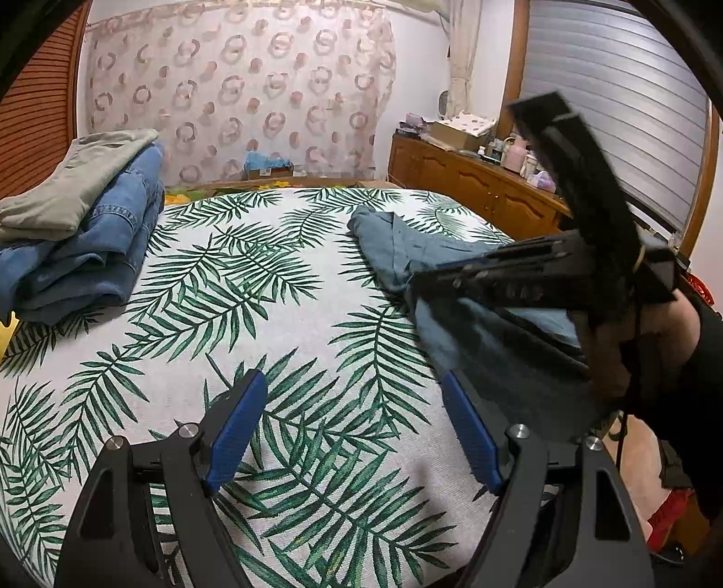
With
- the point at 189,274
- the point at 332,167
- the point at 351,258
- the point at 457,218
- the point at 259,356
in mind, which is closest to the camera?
the point at 259,356

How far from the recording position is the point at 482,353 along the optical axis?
189mm

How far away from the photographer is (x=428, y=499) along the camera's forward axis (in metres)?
0.116

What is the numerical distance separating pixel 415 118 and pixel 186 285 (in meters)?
2.253

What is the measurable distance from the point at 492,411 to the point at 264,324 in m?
0.167

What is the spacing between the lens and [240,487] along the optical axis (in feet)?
0.351

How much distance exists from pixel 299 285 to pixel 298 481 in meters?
0.164

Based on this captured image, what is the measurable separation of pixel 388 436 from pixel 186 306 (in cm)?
18.2

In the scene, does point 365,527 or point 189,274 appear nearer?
point 365,527

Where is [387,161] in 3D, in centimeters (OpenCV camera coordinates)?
(22.8, -112.5, 221.8)

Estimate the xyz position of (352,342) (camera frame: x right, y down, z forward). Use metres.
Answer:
(-0.007, 0.035, 0.199)

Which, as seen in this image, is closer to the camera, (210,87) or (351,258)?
(351,258)

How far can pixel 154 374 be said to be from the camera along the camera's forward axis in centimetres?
14.4

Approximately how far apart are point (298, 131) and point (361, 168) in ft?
1.986

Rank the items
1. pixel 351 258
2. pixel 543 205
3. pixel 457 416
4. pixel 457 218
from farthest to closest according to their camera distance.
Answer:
pixel 543 205, pixel 457 218, pixel 351 258, pixel 457 416

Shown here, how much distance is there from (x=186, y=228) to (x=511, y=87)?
2.285 metres

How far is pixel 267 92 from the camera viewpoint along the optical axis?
154.1 centimetres

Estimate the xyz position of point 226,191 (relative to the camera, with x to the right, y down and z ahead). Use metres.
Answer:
(-0.613, -0.477, 1.136)

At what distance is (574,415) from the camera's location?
14.3 cm

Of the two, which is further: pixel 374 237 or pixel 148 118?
pixel 148 118

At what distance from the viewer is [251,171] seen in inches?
69.04

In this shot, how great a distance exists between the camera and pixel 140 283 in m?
0.212

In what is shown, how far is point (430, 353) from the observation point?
0.194m
